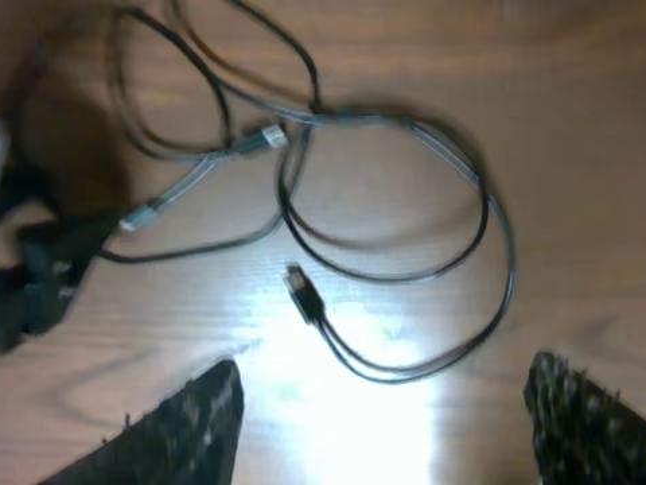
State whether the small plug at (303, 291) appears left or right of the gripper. That's left.
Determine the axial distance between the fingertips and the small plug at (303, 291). About 20.7 centimeters.
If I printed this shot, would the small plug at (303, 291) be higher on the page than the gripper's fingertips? Yes.
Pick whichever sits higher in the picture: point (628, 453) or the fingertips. The fingertips are higher in the picture.
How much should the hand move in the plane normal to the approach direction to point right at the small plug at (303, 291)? It's 5.5 centimeters left and 9.8 centimeters down.
